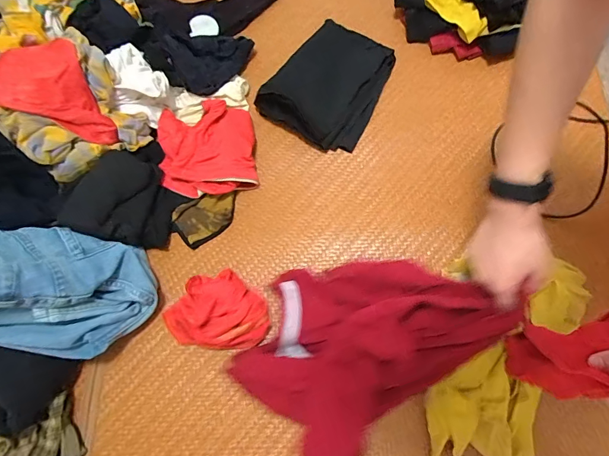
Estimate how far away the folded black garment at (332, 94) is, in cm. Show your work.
Edges: (358, 32), (304, 141)
Actual size ≈ 22.2 cm
Apparent size = √((358 - 304)² + (141 - 32)²) = 122 px
Focal length ≈ 370 px
Distance = focal length · actual size / apparent size = 370 · 22.2 / 122 = 67.3 cm
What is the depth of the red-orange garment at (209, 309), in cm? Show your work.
Edges: (162, 312), (269, 312)
Actual size ≈ 15.9 cm
Apparent size = 269 - 162 = 107 px
Distance = focal length · actual size / apparent size = 370 · 15.9 / 107 = 55.0 cm
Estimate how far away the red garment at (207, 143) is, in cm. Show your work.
Edges: (157, 140), (255, 140)
Actual size ≈ 17.2 cm
Apparent size = 255 - 157 = 98 px
Distance = focal length · actual size / apparent size = 370 · 17.2 / 98 = 64.9 cm
